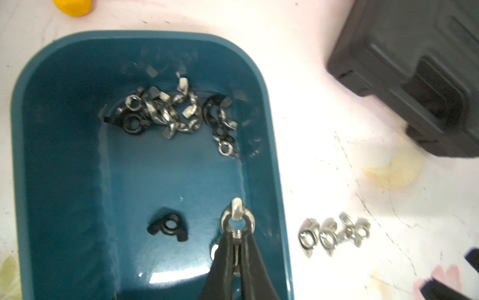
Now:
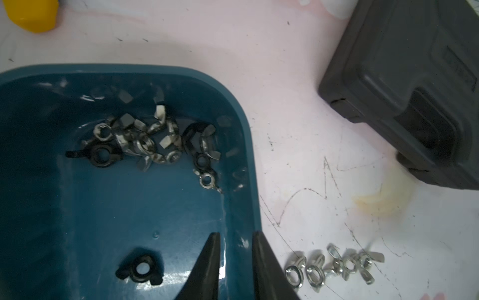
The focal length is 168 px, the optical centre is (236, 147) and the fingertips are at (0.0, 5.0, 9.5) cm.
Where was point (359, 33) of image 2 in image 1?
[366, 6]
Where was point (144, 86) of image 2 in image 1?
[167, 60]
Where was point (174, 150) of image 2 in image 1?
[196, 119]
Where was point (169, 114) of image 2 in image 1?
[190, 87]
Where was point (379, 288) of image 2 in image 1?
[391, 257]
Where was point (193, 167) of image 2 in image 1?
[212, 136]
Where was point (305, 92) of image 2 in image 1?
[314, 70]
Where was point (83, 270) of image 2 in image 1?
[119, 225]
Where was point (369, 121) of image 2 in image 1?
[377, 92]
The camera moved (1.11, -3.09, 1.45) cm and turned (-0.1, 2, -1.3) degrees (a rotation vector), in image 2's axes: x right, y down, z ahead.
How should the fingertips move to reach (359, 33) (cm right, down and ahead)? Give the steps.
In image 1: (366, 6)
Lens distortion: small, but non-square pixels can throw off triangulation
Estimated depth ≈ 17.5 cm
Right of the camera ≈ 12.9 cm
Down from the camera ≈ -11.1 cm
From the fingertips = (right, down, depth) − fingertips = (12.9, -11.1, 17.5) − (0.0, 5.0, 9.5) = (12.9, -16.1, 8.0) cm
Between the fingers? no
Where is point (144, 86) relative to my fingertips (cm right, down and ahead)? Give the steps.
In image 1: (167, 60)
Lens distortion: small, but non-square pixels can throw off triangulation
Estimated depth ≈ 11.9 cm
Right of the camera ≈ -6.6 cm
Down from the camera ≈ -4.0 cm
From the fingertips = (right, down, depth) − fingertips = (-6.6, -4.0, 11.9) − (0.0, 5.0, 9.5) = (-6.6, -9.0, 2.4) cm
Between the fingers? no
